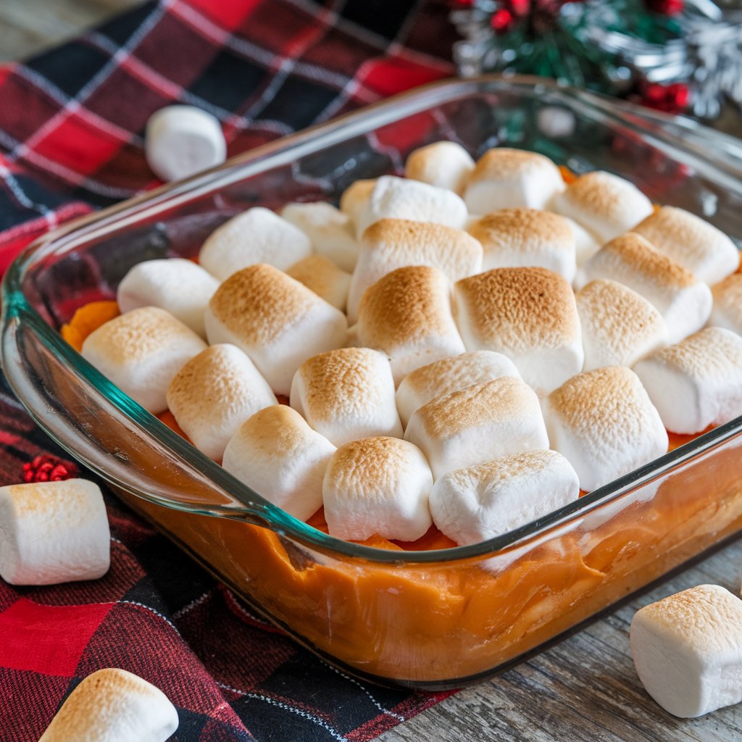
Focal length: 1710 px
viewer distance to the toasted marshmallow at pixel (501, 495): 15 inches
